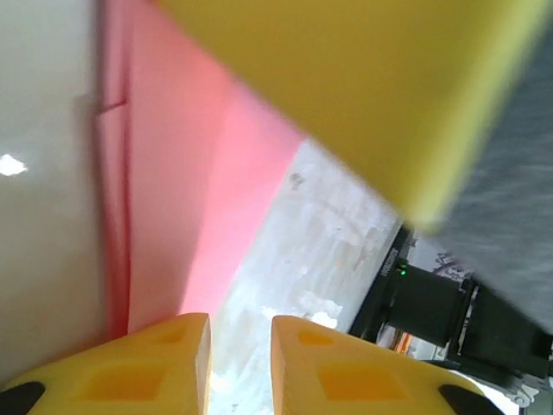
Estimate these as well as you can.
For the pink sheet at (195, 152), give the up-or-down offset from the gripper's boresight in the wrist image. Measure in cm. Use signs: + is down. -> -3.5
Suppose you drive the end effector forward by 3.2 cm. Would you still come up short of the pink sheet at (195, 152)? -> nope
What is the lateral distance, with direction, from the gripper tips to the pink sheet at (195, 152)? Measure in cm. Count left as positive. -> 0.9
